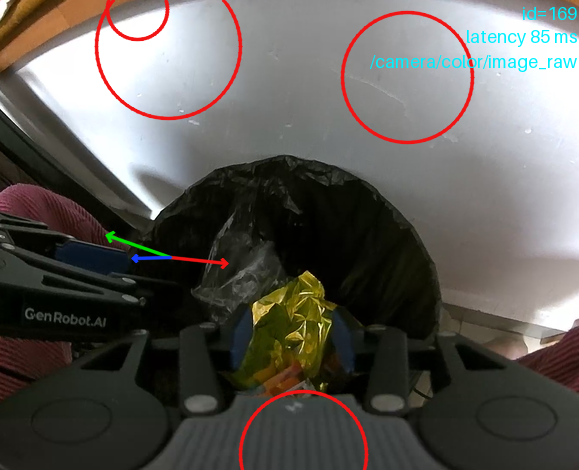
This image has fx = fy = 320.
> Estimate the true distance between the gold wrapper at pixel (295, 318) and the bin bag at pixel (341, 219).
4.4 inches
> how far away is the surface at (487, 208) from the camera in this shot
10.3 inches
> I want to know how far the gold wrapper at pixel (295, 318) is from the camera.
12.8 inches
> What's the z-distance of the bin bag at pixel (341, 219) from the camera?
12.6 inches
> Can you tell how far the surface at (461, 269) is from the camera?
15.2 inches
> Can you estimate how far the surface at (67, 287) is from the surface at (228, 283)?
9.3 inches
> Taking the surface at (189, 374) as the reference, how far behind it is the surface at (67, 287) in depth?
1.3 inches
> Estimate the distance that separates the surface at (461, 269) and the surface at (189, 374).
16.1 inches
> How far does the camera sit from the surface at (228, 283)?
13.1 inches
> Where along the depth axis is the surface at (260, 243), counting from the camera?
14.2 inches
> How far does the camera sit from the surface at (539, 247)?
10.7 inches
